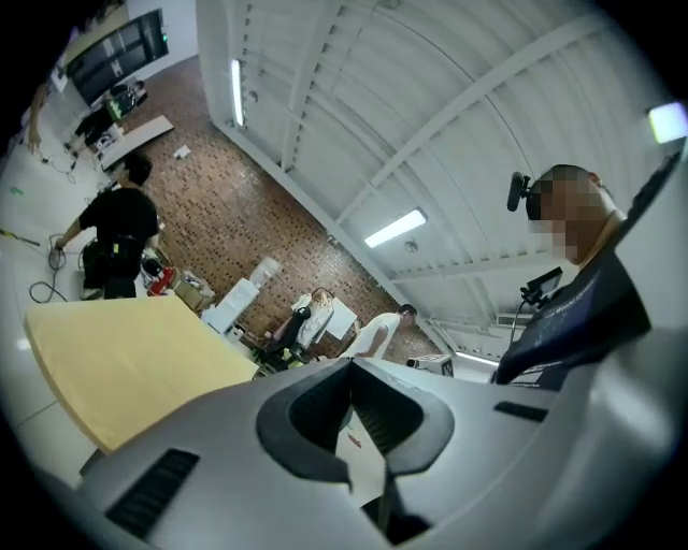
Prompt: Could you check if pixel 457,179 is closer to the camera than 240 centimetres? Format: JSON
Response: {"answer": true}

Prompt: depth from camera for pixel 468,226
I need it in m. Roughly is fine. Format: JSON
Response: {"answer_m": 1.68}

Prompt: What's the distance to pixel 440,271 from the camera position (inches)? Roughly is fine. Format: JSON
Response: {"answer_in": 92}

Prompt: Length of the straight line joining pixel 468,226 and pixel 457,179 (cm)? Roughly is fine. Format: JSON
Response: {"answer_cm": 60}

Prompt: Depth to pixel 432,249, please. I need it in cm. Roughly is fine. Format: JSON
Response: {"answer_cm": 237}

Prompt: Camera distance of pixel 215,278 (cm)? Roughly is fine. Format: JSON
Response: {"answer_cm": 220}

